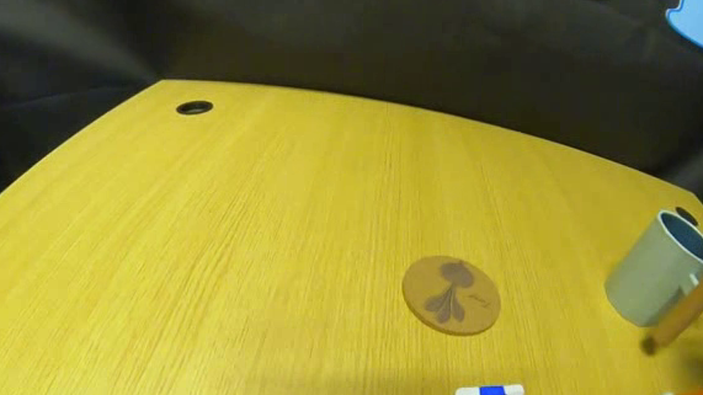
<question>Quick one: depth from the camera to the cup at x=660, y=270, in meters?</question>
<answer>0.257 m</answer>
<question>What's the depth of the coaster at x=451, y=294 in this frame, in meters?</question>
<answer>0.293 m</answer>
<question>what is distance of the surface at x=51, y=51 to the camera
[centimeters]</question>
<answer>49.8 cm</answer>
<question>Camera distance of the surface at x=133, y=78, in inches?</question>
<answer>23.0 in</answer>
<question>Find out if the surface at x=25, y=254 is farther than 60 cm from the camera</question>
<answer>Nope</answer>
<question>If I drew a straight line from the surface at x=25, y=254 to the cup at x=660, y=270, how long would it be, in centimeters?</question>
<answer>55.6 cm</answer>
